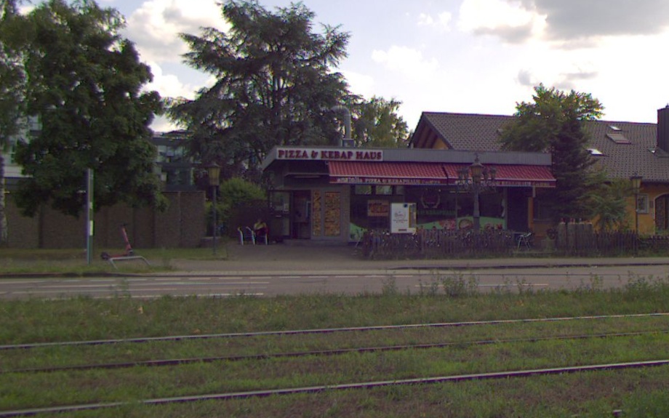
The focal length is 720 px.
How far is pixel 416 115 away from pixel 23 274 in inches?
1137

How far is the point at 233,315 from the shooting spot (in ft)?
32.1

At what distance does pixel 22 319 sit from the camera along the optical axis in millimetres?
9685

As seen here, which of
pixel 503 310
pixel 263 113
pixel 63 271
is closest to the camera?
pixel 503 310

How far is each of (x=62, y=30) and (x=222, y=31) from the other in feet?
98.9

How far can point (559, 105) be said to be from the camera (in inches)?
1238

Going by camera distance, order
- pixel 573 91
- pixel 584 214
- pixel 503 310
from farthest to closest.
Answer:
pixel 573 91 → pixel 584 214 → pixel 503 310

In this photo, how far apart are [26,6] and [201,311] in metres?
21.5

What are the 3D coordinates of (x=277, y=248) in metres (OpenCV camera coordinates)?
(-2.00, 1.40, 27.32)

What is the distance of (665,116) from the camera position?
39.2 metres

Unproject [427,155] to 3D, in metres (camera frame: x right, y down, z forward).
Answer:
(3.93, -2.18, 29.77)

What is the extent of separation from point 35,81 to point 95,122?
504 centimetres

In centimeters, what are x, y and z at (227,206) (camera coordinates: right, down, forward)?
(-523, -11, 3770)

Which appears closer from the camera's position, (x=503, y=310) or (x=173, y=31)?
(x=503, y=310)

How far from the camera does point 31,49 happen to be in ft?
92.8

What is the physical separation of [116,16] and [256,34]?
26642 millimetres

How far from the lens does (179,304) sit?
35.0ft

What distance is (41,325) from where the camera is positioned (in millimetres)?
9370

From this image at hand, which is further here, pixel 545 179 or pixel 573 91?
pixel 573 91

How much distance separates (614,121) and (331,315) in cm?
3837

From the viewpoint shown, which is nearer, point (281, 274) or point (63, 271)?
point (281, 274)

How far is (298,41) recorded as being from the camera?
58.1 m

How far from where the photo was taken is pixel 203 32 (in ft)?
185
